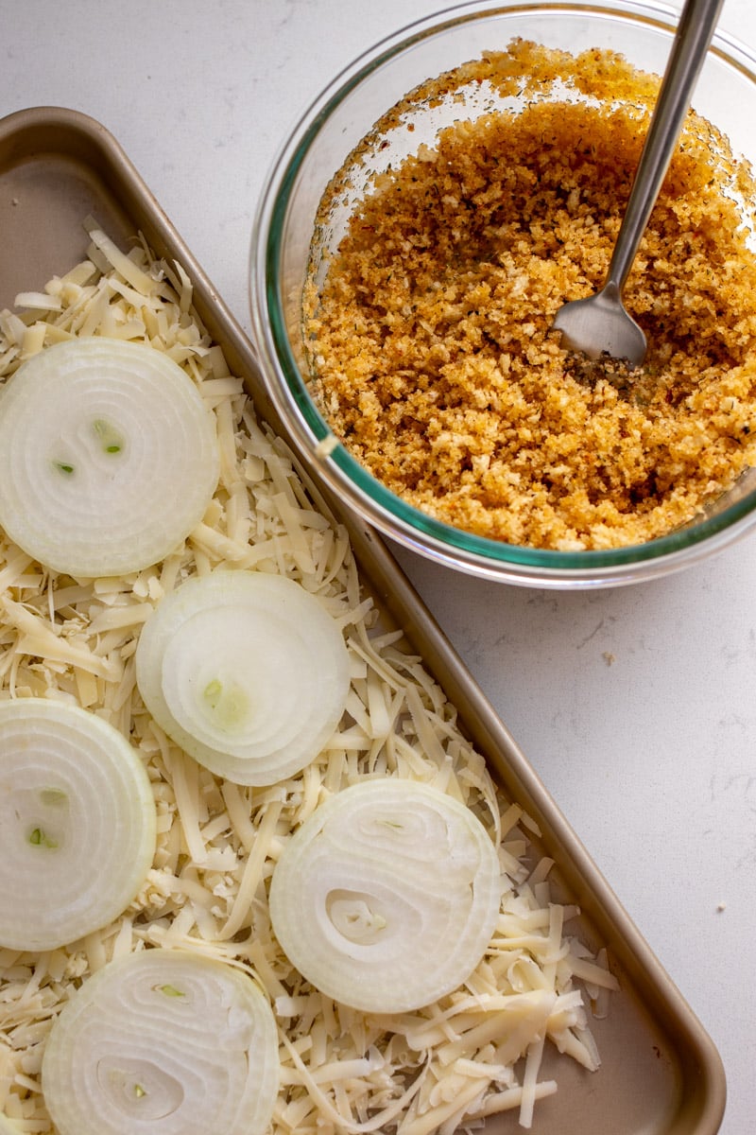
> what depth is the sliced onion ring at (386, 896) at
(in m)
0.505 meters or so.
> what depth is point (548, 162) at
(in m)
0.515 meters or so.
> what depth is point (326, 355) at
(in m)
0.508 meters or so.
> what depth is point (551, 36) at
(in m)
0.513 meters or so.
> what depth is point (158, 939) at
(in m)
0.504 meters or so.
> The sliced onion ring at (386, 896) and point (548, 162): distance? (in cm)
They're about 25.3 centimeters apart.
